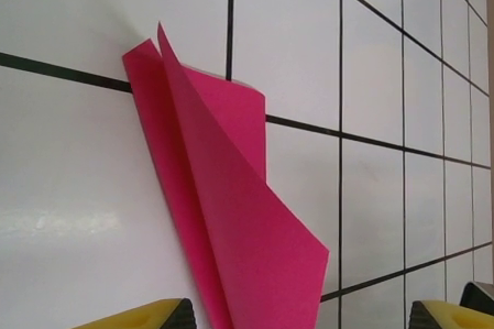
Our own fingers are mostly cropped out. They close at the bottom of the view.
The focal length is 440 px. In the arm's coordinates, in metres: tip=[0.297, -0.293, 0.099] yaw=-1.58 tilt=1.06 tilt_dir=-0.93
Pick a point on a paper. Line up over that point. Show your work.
Paper: at (258, 263)
Spot straight below the gripper: (84, 278)
Offset right in the picture ≈ 0.045 m
Offset up in the picture ≈ 0.002 m
Picture right, in the arm's axes = (cos(yaw), sin(yaw)) = (cos(-1.58), sin(-1.58)) = (-0.009, -1.000)
Picture up, in the arm's axes = (-sin(yaw), cos(yaw)) = (1.000, -0.009)
Move = offset right * picture right + offset up * picture up = 0.045 * (-0.009, -1.000) + 0.002 * (1.000, -0.009) = (0.002, -0.045) m
Goal = tip + move = (0.297, -0.293) + (0.002, -0.045) = (0.299, -0.338) m
Distance to move = sqrt(0.002^2 + (-0.045)^2) = 0.045 m
Lined up before moving (within 0.02 m)? 0.045 >= 0.02, so no
